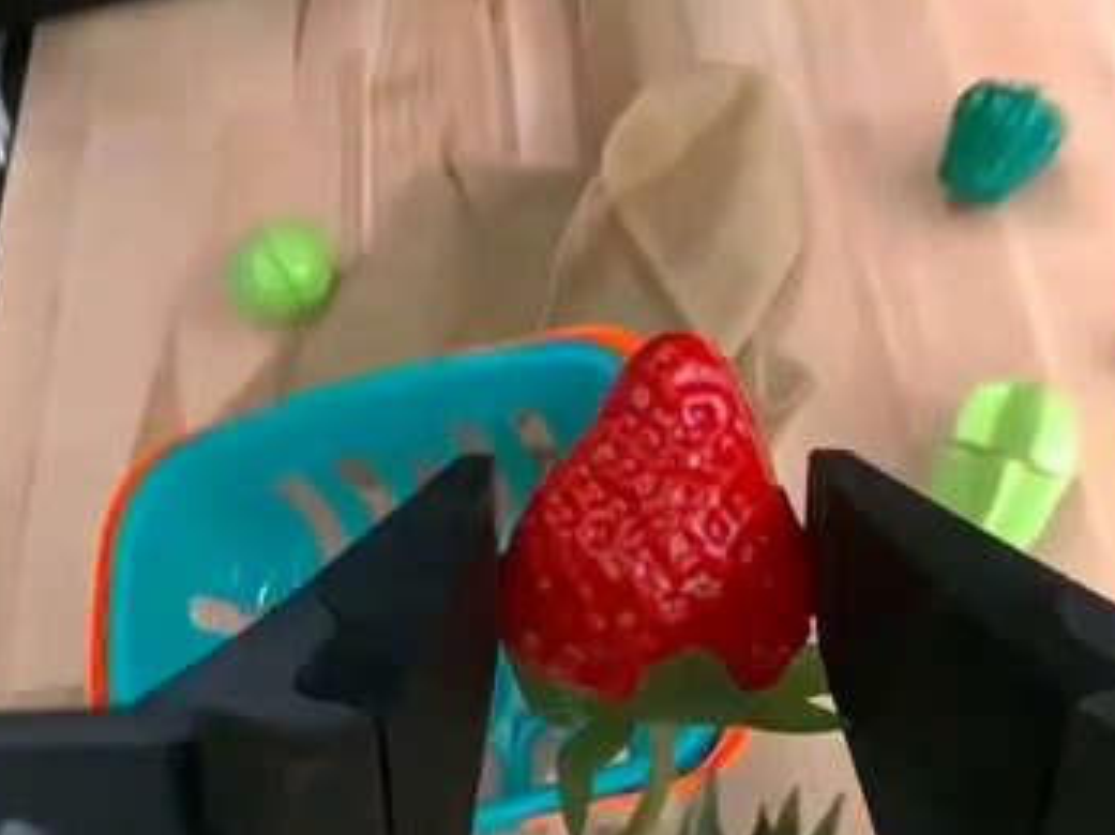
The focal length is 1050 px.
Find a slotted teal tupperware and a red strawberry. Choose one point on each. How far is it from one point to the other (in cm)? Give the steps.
Slotted teal tupperware: at (265, 492), depth ≈ 42.7 cm
Red strawberry: at (657, 560), depth ≈ 9.3 cm
Gap in the image plane ≈ 14.0 cm
Depth gap = 42.7 − 9.3 = 33.4 cm
Straight-line distance = √(gap in the image plane² + depth gap²) = √(14.0² + 33.4²) = 36.2 cm
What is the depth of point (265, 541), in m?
0.45
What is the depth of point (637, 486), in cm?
9.6
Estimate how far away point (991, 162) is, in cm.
45.5
